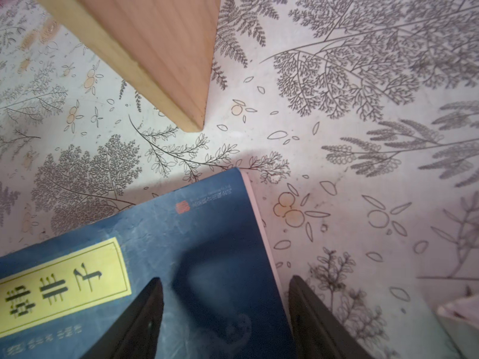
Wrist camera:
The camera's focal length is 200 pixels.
Given the wrist camera frame, should the end effector be moved up or down to point directly at the navy book? down
Does the navy book lie on the left-hand or right-hand side of the gripper? left
Relative to where the hand is now, is the yellow label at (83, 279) left or right? left
the depth at the navy book, in cm? 11
Quick one: depth of the yellow label, in cm? 11
